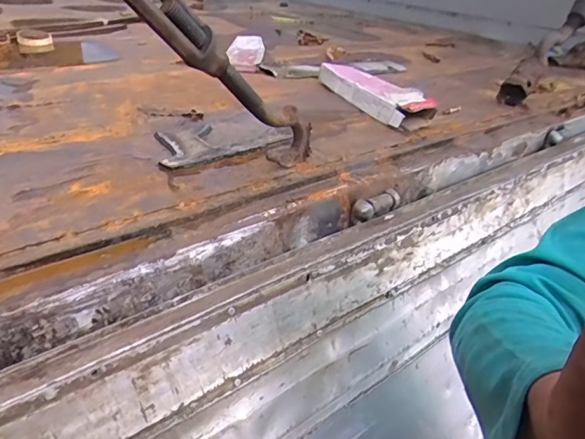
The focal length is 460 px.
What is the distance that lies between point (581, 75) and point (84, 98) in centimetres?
147.5

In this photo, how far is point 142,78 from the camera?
101.7 centimetres

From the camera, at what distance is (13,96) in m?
0.87

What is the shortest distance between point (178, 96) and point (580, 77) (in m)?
1.27

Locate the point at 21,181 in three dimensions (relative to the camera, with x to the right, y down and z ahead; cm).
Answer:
(-34.4, -4.9, 58.0)

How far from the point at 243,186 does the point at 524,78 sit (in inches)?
31.45

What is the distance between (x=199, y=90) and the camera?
94.7 centimetres

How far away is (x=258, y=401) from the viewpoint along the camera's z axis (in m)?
0.52

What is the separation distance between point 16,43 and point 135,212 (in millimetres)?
1072

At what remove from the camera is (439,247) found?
0.72 m

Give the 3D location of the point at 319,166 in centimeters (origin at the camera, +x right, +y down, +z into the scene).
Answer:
(4.0, -7.9, 67.5)

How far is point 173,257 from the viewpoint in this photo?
49.5 cm

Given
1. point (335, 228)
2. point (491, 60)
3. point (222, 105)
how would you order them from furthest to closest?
point (491, 60), point (222, 105), point (335, 228)

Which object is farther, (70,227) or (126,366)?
(70,227)

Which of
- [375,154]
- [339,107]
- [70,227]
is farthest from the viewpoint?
[339,107]

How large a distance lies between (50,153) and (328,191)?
40.5 centimetres

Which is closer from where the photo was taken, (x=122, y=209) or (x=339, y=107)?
(x=122, y=209)

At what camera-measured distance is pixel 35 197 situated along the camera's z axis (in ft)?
1.79

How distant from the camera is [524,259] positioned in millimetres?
417

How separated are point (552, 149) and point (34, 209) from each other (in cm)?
104.7

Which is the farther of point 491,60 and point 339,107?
point 491,60

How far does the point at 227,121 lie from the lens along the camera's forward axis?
814mm

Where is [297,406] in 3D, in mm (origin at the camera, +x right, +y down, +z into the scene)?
(7, 228, 555)
